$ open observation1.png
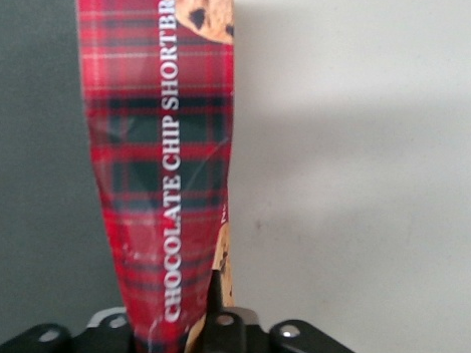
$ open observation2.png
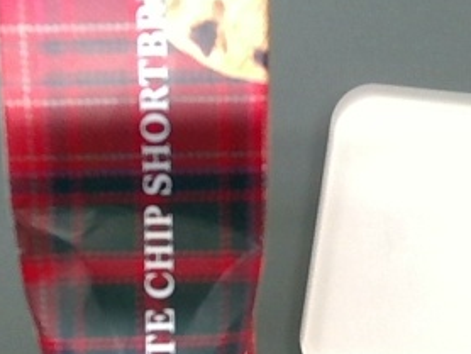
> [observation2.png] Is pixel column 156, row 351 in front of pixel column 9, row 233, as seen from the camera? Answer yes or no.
Yes.
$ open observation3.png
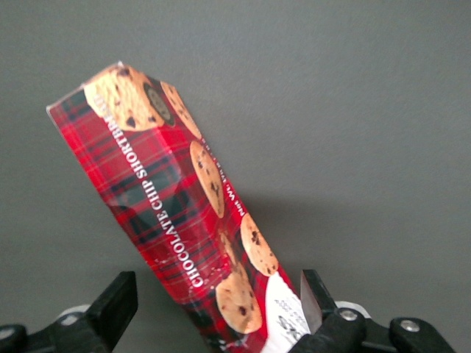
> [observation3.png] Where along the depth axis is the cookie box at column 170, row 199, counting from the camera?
Around 12.1 centimetres.
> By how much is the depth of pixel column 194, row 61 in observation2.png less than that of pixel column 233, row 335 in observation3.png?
4.5 centimetres.
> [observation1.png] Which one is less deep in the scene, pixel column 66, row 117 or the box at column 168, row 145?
The box at column 168, row 145.
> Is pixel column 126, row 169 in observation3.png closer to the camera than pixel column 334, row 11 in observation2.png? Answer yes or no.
Yes.
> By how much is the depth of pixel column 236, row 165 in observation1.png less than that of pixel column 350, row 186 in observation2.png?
37.0 centimetres.
